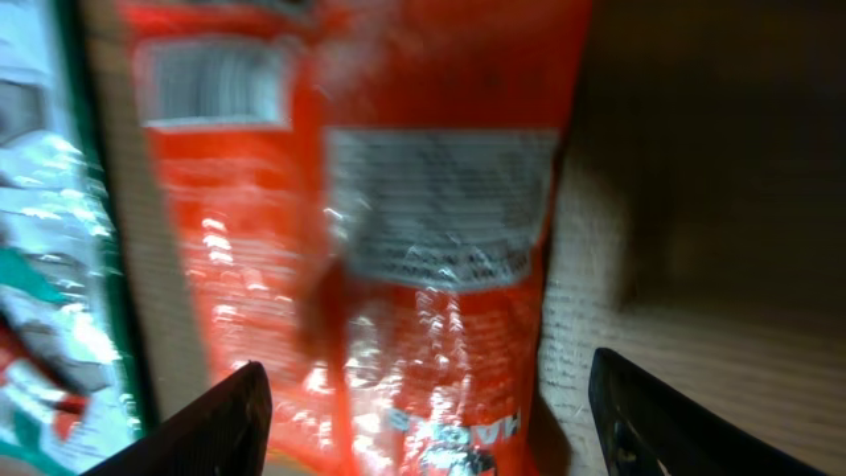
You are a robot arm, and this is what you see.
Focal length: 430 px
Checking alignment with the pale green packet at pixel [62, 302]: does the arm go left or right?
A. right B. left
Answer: B
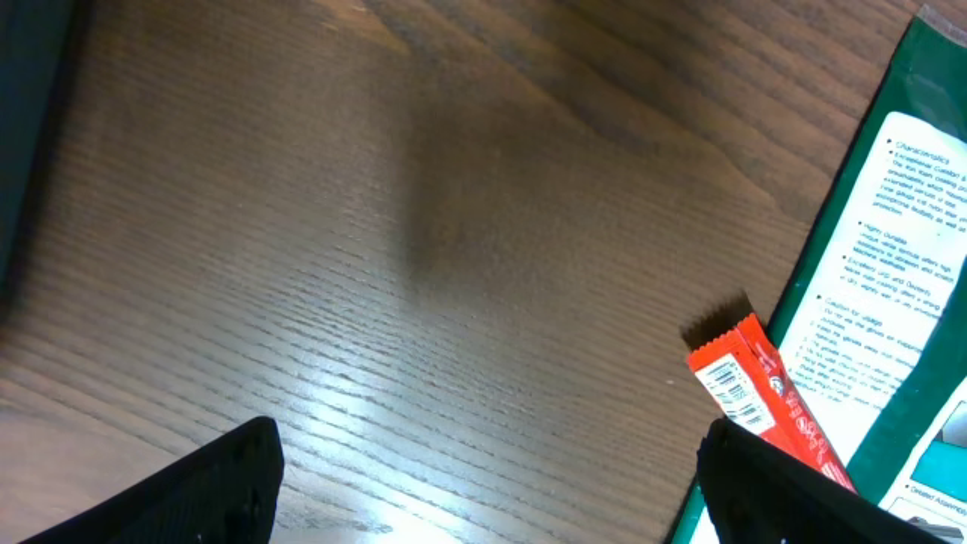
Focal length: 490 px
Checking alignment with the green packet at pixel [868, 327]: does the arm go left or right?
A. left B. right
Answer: B
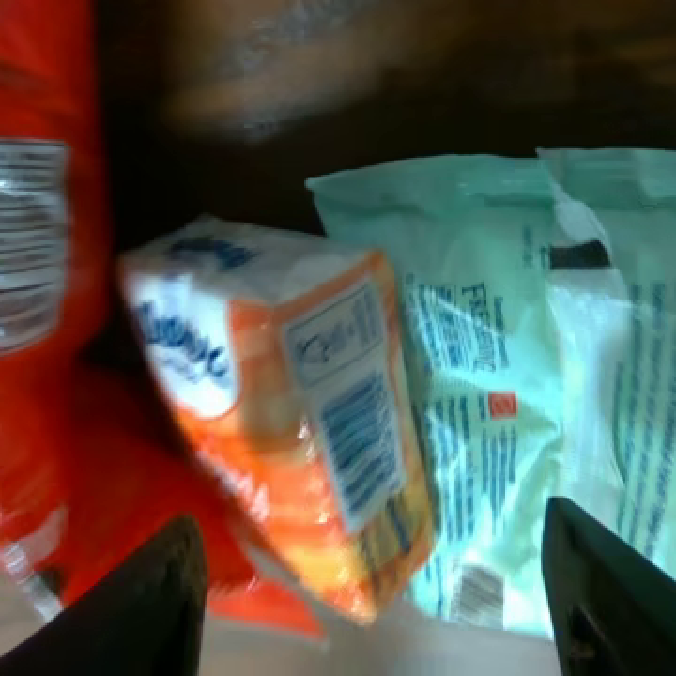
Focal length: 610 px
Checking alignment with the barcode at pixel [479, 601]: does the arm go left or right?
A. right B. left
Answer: A
